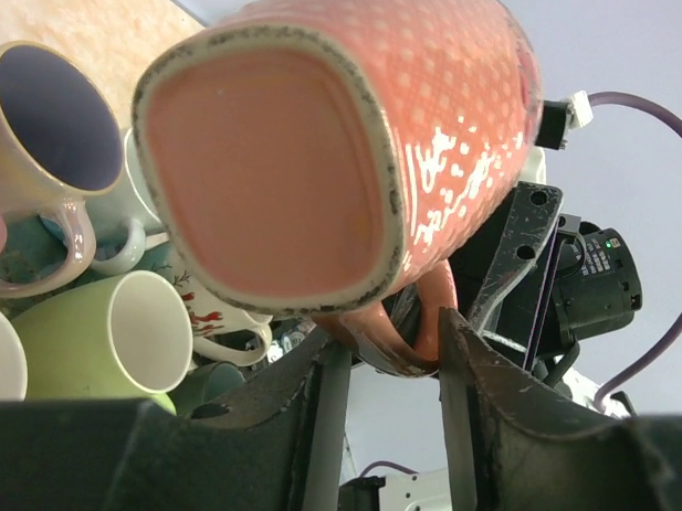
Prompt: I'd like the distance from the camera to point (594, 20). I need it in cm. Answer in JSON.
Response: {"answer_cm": 76.2}

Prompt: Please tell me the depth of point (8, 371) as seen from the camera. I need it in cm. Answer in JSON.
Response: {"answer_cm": 23.5}

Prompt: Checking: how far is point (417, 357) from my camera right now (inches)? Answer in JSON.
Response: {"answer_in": 5.3}

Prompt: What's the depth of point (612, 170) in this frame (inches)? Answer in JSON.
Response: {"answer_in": 30.7}

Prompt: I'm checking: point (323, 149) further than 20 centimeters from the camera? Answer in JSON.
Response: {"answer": false}

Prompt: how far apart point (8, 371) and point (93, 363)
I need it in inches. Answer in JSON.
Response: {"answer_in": 2.4}

